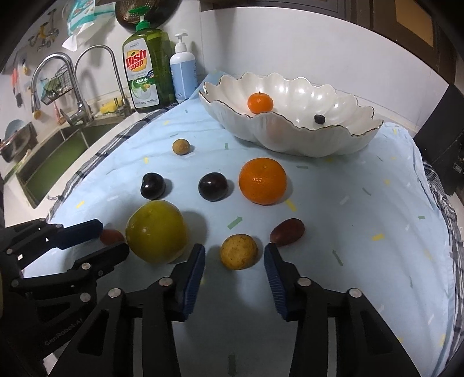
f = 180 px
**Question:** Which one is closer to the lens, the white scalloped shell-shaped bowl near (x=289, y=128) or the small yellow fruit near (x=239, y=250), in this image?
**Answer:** The small yellow fruit

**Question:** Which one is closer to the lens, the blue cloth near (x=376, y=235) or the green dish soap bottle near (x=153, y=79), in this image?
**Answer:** The blue cloth

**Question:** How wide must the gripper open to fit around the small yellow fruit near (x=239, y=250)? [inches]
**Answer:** 1.0 in

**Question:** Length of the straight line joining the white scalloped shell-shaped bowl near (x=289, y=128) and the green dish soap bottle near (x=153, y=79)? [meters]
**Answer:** 0.350 m

